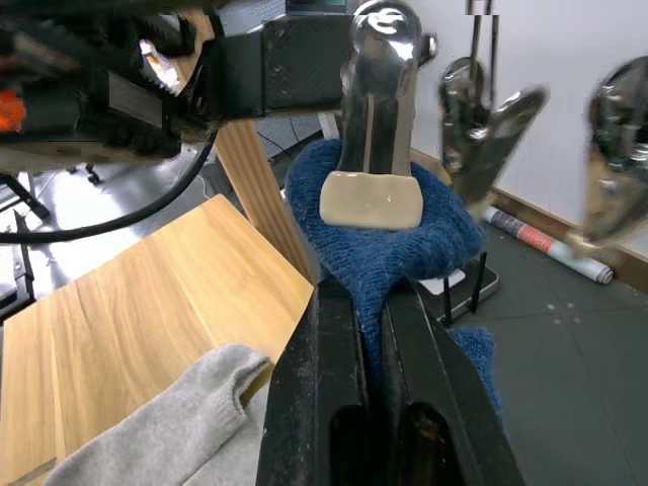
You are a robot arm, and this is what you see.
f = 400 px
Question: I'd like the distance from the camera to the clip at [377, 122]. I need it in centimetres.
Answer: Approximately 8.9 centimeters.

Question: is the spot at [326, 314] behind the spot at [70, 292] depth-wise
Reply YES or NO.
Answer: NO.

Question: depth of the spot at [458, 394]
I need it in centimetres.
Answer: Approximately 6.0 centimeters.

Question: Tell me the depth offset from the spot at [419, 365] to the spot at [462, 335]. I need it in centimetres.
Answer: Approximately 3.5 centimeters.

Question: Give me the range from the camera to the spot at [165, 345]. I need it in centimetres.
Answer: Approximately 37.9 centimeters.

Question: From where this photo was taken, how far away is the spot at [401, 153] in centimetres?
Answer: Approximately 9.2 centimeters.

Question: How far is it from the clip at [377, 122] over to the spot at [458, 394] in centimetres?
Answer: Approximately 5.8 centimeters.

